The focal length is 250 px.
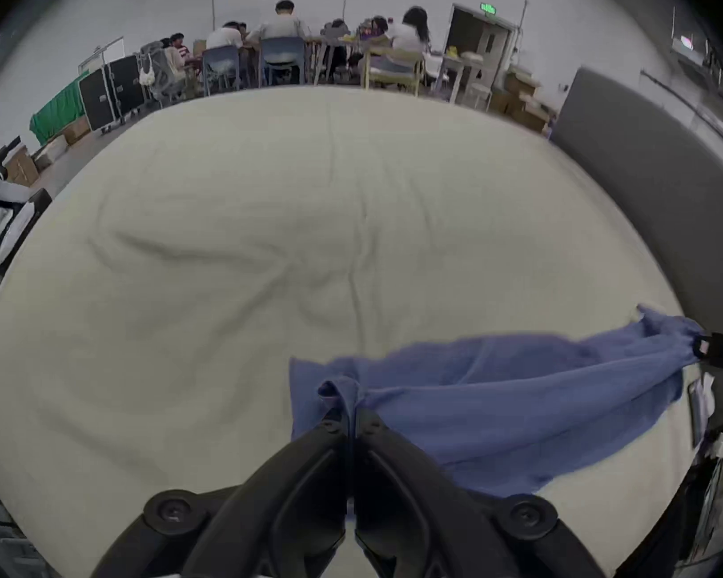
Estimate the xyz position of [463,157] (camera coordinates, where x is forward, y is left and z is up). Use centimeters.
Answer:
(47.9, -22.4, 29.1)

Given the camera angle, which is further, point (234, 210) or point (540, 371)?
point (234, 210)

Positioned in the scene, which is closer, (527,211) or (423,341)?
(423,341)

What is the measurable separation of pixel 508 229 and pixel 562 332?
17.4 centimetres

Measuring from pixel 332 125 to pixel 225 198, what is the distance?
33.6cm

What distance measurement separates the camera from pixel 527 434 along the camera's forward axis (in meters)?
0.146

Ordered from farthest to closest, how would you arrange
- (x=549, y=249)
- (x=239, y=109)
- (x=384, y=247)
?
1. (x=239, y=109)
2. (x=549, y=249)
3. (x=384, y=247)

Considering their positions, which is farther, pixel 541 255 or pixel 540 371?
pixel 541 255

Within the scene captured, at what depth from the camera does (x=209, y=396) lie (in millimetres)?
163

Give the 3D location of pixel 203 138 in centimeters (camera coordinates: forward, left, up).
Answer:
(44.6, 36.1, 35.8)

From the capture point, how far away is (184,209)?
28.9 centimetres

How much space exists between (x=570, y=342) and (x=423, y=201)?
26.6 cm

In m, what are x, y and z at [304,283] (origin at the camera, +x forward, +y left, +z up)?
(0.237, 0.054, 0.006)

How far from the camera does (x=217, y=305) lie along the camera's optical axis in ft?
0.692

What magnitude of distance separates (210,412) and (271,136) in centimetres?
50.8

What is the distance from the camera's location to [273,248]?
10.21 inches

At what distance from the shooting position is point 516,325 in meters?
0.235

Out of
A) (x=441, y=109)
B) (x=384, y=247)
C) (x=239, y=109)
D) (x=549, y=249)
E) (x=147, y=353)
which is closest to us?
(x=147, y=353)

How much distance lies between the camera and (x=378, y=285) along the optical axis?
0.801ft

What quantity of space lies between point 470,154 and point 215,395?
0.631 meters

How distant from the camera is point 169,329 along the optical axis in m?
0.190

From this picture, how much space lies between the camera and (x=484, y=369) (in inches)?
7.57

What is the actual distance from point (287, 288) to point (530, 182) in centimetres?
58.1
